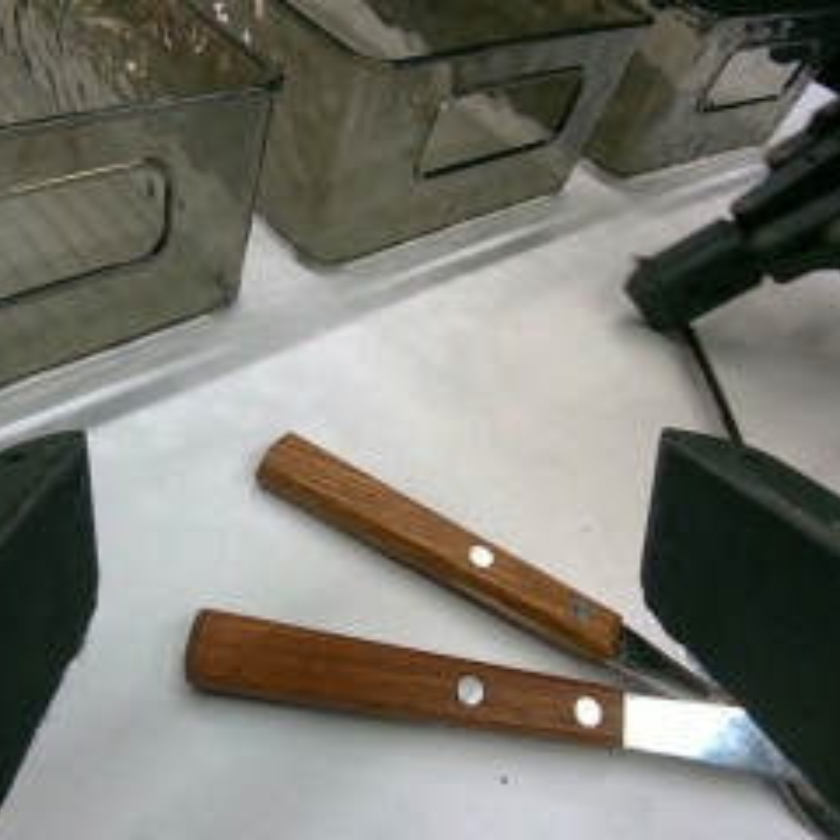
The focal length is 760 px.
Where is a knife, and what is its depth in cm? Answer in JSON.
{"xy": [264, 659], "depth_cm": 16.4}
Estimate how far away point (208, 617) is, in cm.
16.6
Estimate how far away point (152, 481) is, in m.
0.201
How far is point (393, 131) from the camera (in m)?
0.238
